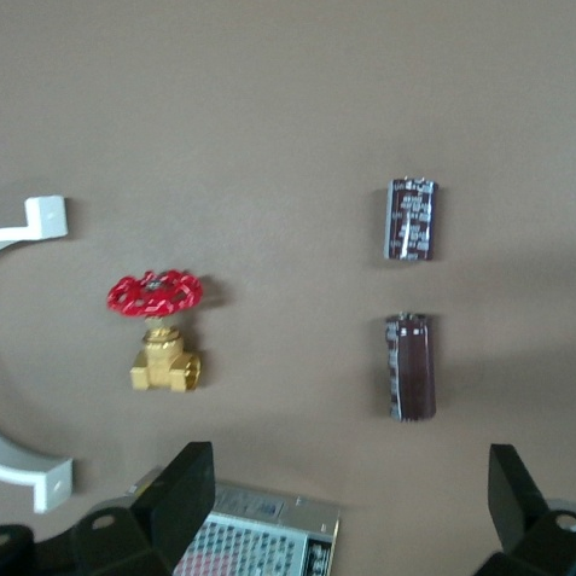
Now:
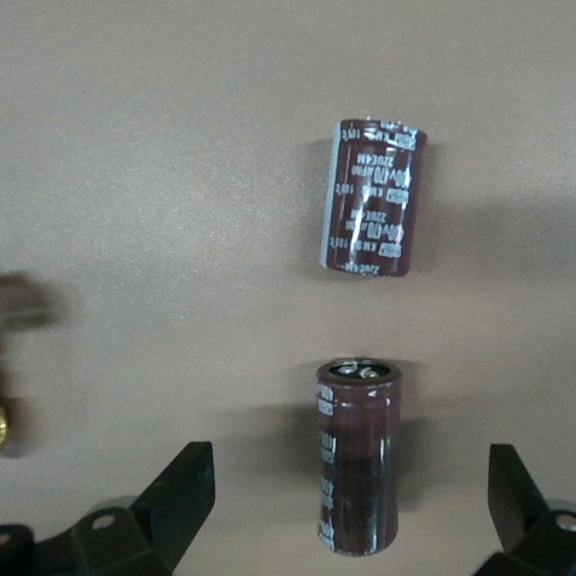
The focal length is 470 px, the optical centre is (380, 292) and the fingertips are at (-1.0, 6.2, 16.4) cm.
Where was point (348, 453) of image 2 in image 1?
[404, 360]
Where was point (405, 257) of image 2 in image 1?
[431, 250]
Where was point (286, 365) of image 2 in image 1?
[365, 320]
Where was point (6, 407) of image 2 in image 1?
[199, 356]
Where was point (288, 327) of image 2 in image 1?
[365, 297]
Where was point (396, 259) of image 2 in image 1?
[426, 250]
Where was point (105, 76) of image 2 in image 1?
[257, 163]
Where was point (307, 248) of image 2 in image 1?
[374, 249]
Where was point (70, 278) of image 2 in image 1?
[237, 276]
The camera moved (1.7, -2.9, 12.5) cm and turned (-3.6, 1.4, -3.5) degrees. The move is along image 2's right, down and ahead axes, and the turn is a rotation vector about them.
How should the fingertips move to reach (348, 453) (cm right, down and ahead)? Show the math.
In image 1: (404, 360)
Lens distortion: small
Corrected for the turn = (404, 360) rotated by (3.6, -1.4, 3.5) degrees = (389, 331)
Parallax in y = 331 - 453 = -122 px
Pixels from centre = 331 - 292 = 39 px
Depth = (focal length * move down - pixels from centre * move ahead) / parallax = (470 * (-2.9) - 39 * 12.5) / (-122) = (-1363 - 487.5) / (-122) = -1850.5 / (-122) = 15.2 cm
Right of the camera = (x - centre x) * depth / focal length = (348 - 380) * 15.2 / 470 = -1.0 cm
Down from the camera = (y - centre y) * depth / focal length = (453 - 292) * 15.2 / 470 = 5.2 cm
From the fingertips = (right, down, depth) - fingertips = (-1.0, 5.2, 15.2) - (-1.0, 6.2, 16.4) = (0.0, -1.0, -1.2) cm
If I closed now, would that point be between the fingertips? maybe
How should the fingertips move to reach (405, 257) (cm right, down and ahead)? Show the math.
In image 1: (431, 250)
Lens distortion: small
Corrected for the turn = (431, 250) rotated by (3.6, -1.4, 3.5) degrees = (423, 223)
Parallax in y = 223 - 257 = -34 px
Pixels from centre = 223 - 292 = -69 px
Depth = (focal length * move down - pixels from centre * move ahead) / parallax = (470 * (-2.9) - (-69) * 12.5) / (-34) = (-1363 - (-862.5)) / (-34) = -500.5 / (-34) = 14.7 cm
Right of the camera = (x - centre x) * depth / focal length = (405 - 380) * 14.7 / 470 = 0.8 cm
Down from the camera = (y - centre y) * depth / focal length = (257 - 292) * 14.7 / 470 = -1.1 cm
From the fingertips = (right, down, depth) - fingertips = (0.8, -1.1, 14.7) - (-1.0, 6.2, 16.4) = (1.8, -7.3, -1.7) cm
If I closed now, would that point be between the fingertips? no
